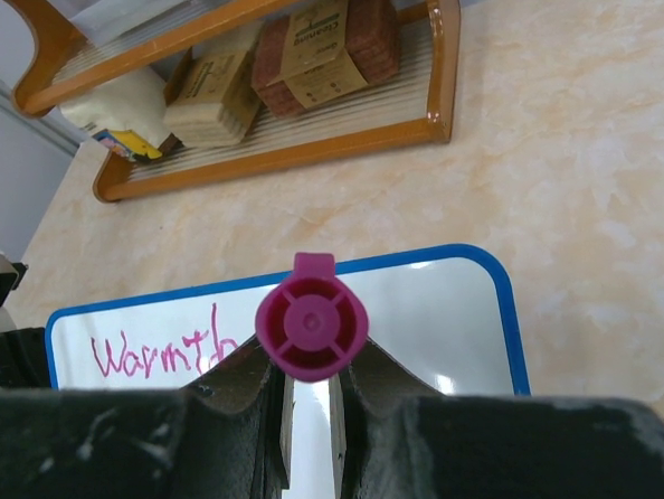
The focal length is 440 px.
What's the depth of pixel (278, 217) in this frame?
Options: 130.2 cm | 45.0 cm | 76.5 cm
45.0 cm
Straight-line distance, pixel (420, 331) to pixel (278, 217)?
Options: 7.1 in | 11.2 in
11.2 in
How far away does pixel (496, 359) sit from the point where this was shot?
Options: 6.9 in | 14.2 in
6.9 in
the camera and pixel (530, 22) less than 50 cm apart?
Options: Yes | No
Yes
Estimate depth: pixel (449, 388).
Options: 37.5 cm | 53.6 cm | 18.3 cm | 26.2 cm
18.3 cm
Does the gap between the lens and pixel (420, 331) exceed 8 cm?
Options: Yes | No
Yes
